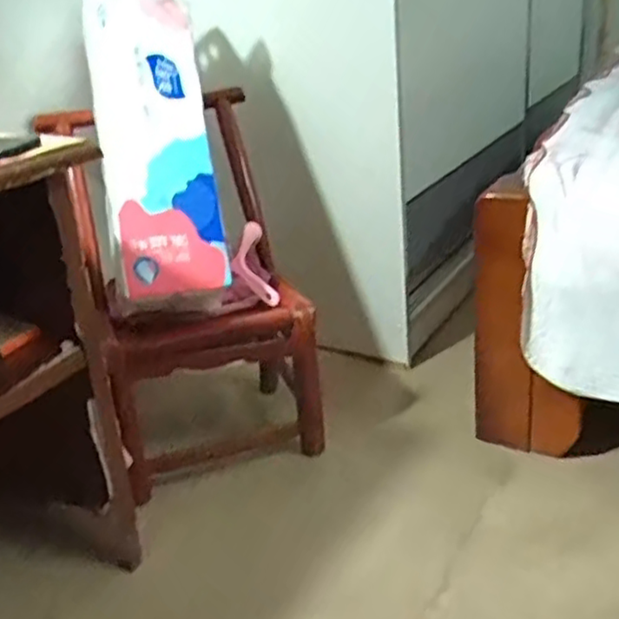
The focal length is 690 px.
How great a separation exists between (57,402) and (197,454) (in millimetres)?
285

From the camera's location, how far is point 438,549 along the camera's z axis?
1052 mm

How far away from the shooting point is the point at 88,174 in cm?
120.7

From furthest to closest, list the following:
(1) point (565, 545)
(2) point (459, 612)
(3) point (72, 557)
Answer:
1. (1) point (565, 545)
2. (3) point (72, 557)
3. (2) point (459, 612)

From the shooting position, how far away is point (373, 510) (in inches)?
45.03

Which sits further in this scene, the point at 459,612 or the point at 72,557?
the point at 72,557

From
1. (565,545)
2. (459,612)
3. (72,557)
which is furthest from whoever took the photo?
(565,545)

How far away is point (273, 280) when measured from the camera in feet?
4.00

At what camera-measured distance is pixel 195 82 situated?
1116 mm

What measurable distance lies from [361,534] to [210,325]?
1.389 ft

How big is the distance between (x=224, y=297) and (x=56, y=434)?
0.42 meters

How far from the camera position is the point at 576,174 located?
1.09 meters

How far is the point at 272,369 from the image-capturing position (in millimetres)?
1343

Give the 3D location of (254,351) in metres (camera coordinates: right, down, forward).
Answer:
(-0.102, 0.077, 1.269)

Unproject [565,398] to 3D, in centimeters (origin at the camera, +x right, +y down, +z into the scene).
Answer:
(42.5, 14.8, 117.2)

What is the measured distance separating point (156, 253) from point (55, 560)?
1.696 ft

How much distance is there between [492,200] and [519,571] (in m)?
0.57

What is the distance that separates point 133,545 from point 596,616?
0.68 meters

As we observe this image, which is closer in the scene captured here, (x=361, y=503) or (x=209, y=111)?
(x=361, y=503)

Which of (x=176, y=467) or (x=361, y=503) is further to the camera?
(x=176, y=467)

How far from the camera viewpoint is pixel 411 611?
959 mm

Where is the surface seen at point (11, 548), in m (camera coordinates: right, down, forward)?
(-0.491, 0.394, 1.116)

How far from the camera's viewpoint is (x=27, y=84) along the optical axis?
4.151ft
